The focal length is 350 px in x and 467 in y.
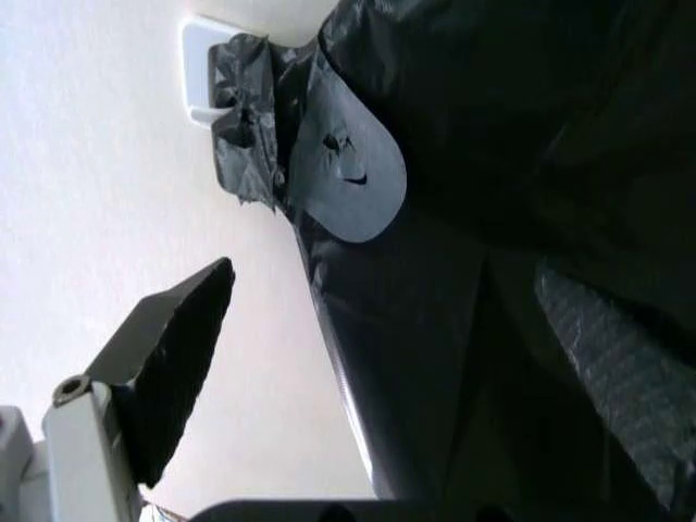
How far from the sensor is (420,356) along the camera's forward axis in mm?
199

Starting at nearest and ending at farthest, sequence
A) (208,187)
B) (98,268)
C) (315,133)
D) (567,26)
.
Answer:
1. (567,26)
2. (315,133)
3. (208,187)
4. (98,268)

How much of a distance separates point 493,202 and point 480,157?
21mm

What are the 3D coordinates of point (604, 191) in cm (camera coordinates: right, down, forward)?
(12.1, -2.5, 16.1)

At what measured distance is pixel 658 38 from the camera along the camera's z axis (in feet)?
0.428

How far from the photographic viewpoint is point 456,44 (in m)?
0.147

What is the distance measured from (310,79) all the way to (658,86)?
0.475ft

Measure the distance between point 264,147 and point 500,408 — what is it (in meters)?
0.161

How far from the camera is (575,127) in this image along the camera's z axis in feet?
0.505

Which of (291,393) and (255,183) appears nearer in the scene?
(255,183)

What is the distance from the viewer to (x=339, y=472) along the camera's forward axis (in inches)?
16.31

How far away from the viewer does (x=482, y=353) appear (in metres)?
0.186

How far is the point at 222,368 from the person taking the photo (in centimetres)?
36.9

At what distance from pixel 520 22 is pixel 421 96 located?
0.043 meters

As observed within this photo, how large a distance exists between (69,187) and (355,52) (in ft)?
0.895

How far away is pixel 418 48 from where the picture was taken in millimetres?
150

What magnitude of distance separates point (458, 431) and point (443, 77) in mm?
134

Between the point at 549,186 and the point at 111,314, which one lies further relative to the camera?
the point at 111,314

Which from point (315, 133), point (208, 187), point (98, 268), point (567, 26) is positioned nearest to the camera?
point (567, 26)

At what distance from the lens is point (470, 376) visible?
188mm

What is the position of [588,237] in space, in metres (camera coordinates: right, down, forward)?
(0.114, -0.009, 0.162)

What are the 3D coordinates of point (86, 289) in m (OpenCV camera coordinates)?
(-0.261, 0.020, 0.358)

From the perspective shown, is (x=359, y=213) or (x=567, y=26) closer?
(x=567, y=26)
